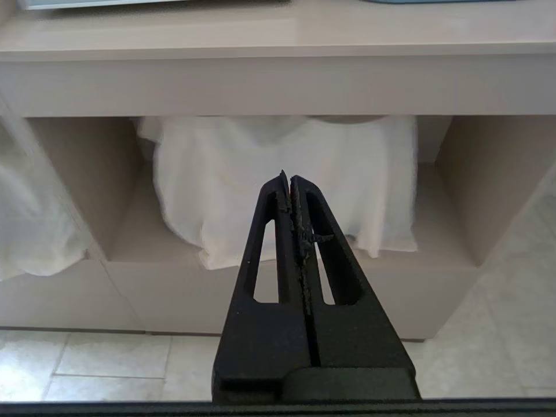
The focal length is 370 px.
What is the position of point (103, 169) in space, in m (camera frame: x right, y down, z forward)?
(-0.376, -0.084, 0.796)

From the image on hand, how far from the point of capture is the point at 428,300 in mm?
925

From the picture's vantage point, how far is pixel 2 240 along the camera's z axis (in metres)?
0.798

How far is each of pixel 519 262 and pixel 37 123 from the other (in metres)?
1.405

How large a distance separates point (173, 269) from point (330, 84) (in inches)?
21.51

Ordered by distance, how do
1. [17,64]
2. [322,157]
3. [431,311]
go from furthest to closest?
[431,311] → [322,157] → [17,64]

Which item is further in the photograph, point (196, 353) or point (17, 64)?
point (196, 353)

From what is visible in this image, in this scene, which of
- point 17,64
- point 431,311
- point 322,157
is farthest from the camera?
point 431,311

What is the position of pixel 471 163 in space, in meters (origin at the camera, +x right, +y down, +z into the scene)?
(0.424, -0.101, 0.853)

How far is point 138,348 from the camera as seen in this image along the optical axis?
1.082m

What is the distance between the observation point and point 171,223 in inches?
31.61

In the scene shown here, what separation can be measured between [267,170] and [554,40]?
449mm

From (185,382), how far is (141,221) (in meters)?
0.475

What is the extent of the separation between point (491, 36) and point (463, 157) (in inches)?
18.63

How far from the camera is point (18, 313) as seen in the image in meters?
1.024

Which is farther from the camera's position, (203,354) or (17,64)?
(203,354)

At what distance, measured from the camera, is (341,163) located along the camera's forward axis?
70.0 centimetres

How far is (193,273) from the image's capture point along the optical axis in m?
0.847

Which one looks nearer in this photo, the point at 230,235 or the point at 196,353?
the point at 230,235

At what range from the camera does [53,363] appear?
1.056 m

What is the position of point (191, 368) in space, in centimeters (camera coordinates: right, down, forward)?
(-24.5, 44.9, 105.2)

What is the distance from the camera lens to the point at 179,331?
1.090m

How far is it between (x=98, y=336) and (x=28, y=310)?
20.7 centimetres
